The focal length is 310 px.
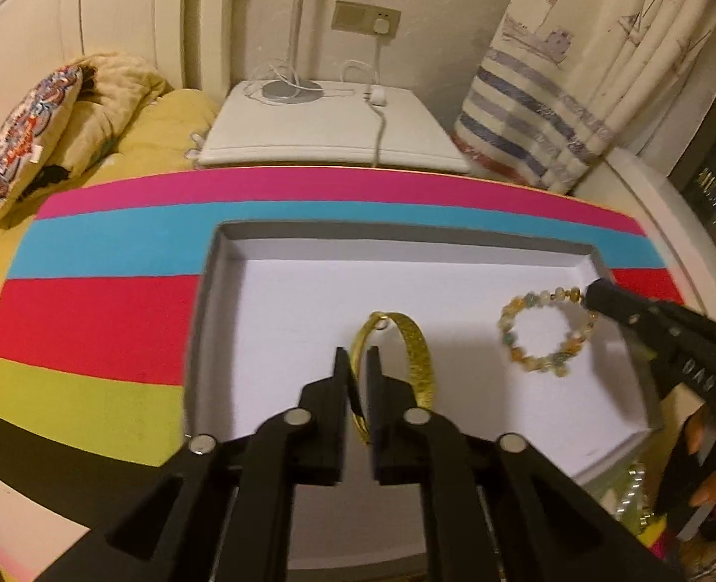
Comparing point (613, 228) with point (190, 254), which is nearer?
point (190, 254)

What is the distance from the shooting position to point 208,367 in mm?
124

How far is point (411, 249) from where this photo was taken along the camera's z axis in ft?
0.622

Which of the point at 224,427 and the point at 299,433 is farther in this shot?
the point at 224,427

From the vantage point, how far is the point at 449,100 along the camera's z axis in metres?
0.807

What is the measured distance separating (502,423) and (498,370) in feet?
0.107

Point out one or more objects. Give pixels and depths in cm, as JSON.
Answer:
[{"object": "tray", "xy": [219, 272], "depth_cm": 14.9}]

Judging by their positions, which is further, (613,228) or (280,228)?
(613,228)

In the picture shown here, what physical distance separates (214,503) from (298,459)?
0.084 feet

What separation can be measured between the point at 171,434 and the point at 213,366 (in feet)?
0.143

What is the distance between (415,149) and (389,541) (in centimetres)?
60.6

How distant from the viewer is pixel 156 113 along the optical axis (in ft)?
1.641

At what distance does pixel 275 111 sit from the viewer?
1.846 ft

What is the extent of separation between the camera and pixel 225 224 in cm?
15.2

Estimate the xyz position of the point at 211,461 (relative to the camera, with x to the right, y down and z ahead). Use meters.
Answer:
(-0.036, 0.043, 0.062)

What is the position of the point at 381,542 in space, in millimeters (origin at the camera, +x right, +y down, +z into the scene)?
(11, 116, 107)

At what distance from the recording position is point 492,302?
0.626ft

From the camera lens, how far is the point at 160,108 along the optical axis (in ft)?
1.673
